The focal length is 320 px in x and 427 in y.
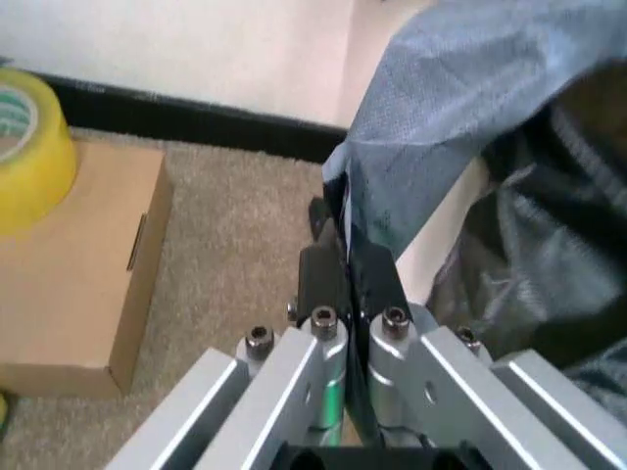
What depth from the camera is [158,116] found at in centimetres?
41.0

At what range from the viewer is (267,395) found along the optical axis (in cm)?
6.7

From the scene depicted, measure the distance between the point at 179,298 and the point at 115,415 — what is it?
0.099m

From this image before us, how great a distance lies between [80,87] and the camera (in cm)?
38.0

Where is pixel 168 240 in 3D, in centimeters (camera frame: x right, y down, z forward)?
(-16.9, 0.3, 36.7)

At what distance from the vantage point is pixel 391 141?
0.401ft

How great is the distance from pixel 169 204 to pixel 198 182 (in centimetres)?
4.7

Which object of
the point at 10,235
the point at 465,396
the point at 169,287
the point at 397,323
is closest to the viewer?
the point at 465,396

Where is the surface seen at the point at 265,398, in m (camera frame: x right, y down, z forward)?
(-0.010, 0.025, 0.066)

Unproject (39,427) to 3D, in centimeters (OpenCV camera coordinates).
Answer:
(-22.5, 11.7, 25.7)

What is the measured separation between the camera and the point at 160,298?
335mm

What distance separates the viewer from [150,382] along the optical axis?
0.296 metres

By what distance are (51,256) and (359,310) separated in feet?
0.925

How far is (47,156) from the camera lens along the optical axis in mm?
273

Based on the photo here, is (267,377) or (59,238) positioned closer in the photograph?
(267,377)

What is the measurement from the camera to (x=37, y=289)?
0.801ft

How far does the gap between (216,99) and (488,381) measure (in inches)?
16.13

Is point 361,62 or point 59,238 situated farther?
point 361,62

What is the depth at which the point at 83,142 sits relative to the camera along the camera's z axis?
1.072 feet

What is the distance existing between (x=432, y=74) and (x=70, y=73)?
436 mm

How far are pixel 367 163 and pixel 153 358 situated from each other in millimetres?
275

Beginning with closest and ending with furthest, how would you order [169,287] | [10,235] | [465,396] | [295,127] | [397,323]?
[465,396] < [397,323] < [10,235] < [169,287] < [295,127]
